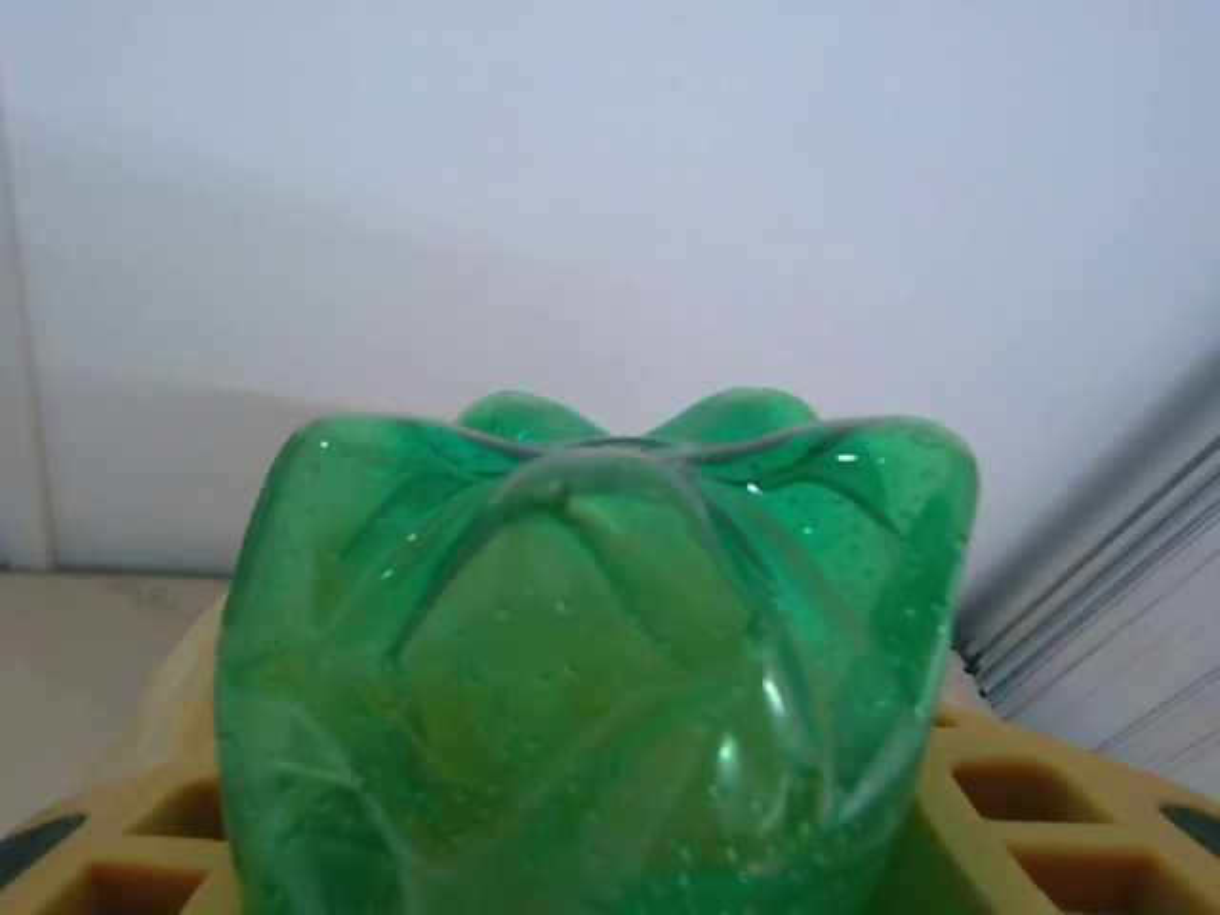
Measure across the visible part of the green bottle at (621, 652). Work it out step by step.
True span ≈ 5.9 cm
Opposite edges: (220, 652), (944, 652)
Apparent span = 944 − 220 = 724 px
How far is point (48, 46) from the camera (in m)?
0.346
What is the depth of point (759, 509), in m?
0.062
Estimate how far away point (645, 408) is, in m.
0.578
